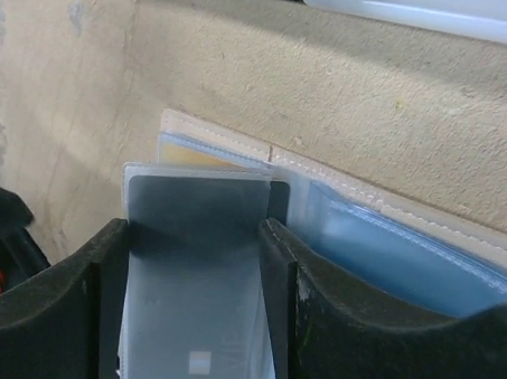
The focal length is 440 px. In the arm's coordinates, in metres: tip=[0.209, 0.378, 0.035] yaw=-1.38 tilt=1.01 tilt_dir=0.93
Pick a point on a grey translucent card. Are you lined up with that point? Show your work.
Grey translucent card: at (194, 287)
Going straight down, the gripper lands at: (195, 227)
Error right in the picture ≈ -0.001 m
Error up in the picture ≈ -0.023 m
Picture right, in the arm's axes = (cos(yaw), sin(yaw)) = (cos(-1.38), sin(-1.38)) = (0.190, -0.982)
Picture up, in the arm's axes = (-sin(yaw), cos(yaw)) = (0.982, 0.190)
Move = error right * picture right + error up * picture up = -0.001 * (0.190, -0.982) + (-0.023) * (0.982, 0.190) = (-0.023, -0.003) m
Goal = tip + move = (0.209, 0.378) + (-0.023, -0.003) = (0.186, 0.375) m
Length of the move = sqrt((-0.023)^2 + (-0.003)^2) = 0.023 m
Lined up (within 0.02 m)? 0.023 >= 0.02, so no
